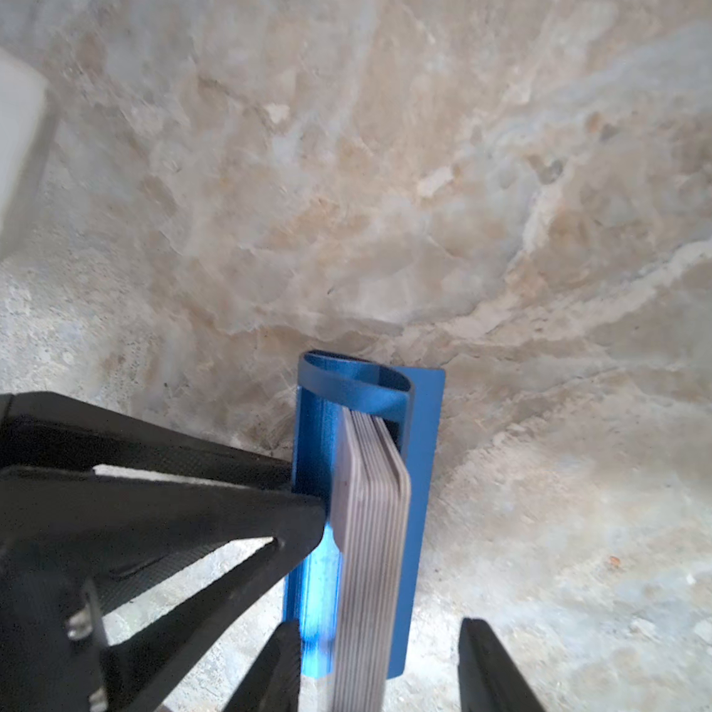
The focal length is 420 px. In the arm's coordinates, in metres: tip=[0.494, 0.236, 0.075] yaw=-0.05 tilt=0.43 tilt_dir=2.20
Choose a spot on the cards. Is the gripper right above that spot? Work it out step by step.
Cards: at (371, 520)
Where the gripper would land: (373, 648)
Error right in the picture ≈ 0.003 m
Error up in the picture ≈ 0.033 m
Picture right, in the arm's axes = (cos(yaw), sin(yaw)) = (cos(-0.05), sin(-0.05)) = (0.999, -0.050)
Picture up, in the arm's axes = (-sin(yaw), cos(yaw)) = (0.050, 0.999)
Move = error right × picture right + error up × picture up = 0.003 × (0.999, -0.050) + 0.033 × (0.050, 0.999) = (0.005, 0.033) m
Target = tip + move = (0.494, 0.236) + (0.005, 0.033) = (0.499, 0.269) m
Distance to move = √(0.005² + 0.033²) = 0.033 m
Lined up (within 0.02 m)? 0.033 ≥ 0.02, so no
